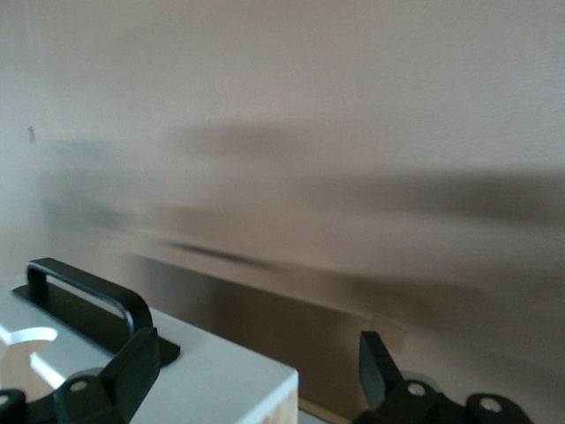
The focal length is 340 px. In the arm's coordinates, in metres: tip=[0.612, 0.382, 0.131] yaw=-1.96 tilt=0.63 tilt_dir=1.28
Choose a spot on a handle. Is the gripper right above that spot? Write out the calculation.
Handle: pixel (128, 302)
Going straight down, the gripper lands at: (368, 265)
Error right in the image ≈ -0.082 m
Error up in the image ≈ 0.004 m
Image right, in the arm's axes = (cos(yaw), sin(yaw)) = (cos(-1.96), sin(-1.96)) = (-0.379, -0.925)
Image up, in the arm's axes = (-sin(yaw), cos(yaw)) = (0.925, -0.379)
Move = error right * image right + error up * image up = -0.082 * (-0.379, -0.925) + 0.004 * (0.925, -0.379) = (0.035, 0.074) m
Target = tip + move = (0.612, 0.382) + (0.035, 0.074) = (0.647, 0.456) m
Distance to move = sqrt(0.035^2 + 0.074^2) = 0.082 m
Lined up (within 0.02 m)? 0.082 >= 0.02, so no
